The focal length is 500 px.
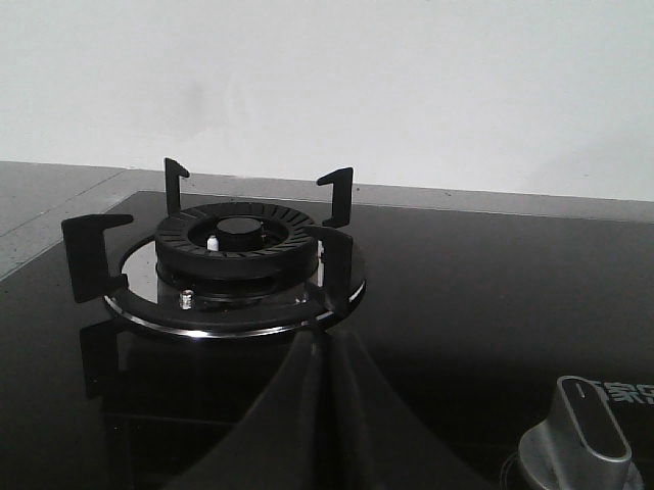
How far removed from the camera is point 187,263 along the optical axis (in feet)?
0.978

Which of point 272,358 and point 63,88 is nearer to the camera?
point 272,358

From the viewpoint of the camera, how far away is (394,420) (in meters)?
0.078

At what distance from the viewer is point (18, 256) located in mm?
382

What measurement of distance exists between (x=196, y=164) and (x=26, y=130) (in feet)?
0.669

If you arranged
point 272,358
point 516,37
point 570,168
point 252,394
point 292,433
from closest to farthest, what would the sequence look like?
1. point 292,433
2. point 252,394
3. point 272,358
4. point 516,37
5. point 570,168

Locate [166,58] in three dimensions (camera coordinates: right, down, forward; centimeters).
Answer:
(-18.0, -18.5, 56.5)

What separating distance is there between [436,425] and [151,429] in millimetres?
121

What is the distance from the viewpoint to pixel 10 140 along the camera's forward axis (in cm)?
60.9

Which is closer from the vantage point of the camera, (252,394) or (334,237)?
(252,394)

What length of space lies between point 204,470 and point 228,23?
0.552 meters

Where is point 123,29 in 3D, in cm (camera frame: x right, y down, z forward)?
(-22.4, -21.4, 55.6)

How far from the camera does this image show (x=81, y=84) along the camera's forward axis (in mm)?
580

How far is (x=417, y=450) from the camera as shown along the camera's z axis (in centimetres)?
7.0

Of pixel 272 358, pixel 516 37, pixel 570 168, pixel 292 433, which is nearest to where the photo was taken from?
pixel 292 433

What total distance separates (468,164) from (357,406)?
1.768 ft

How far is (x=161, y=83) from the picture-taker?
575mm

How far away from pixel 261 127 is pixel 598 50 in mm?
372

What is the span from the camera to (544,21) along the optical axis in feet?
1.733

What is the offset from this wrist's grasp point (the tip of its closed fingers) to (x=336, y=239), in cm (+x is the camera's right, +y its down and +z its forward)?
(0.5, -2.5, 15.0)

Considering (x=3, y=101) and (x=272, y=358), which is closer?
(x=272, y=358)

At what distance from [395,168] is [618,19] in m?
0.272

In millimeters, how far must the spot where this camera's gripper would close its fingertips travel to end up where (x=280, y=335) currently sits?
164

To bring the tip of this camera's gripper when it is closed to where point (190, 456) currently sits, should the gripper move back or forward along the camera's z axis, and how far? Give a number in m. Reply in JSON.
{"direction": "forward", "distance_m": 0.081}

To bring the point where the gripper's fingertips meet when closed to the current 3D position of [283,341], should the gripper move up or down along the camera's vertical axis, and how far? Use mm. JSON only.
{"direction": "down", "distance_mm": 31}

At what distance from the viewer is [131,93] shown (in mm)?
581

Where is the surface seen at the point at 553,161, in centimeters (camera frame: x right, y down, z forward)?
(25.7, -7.2, 57.9)
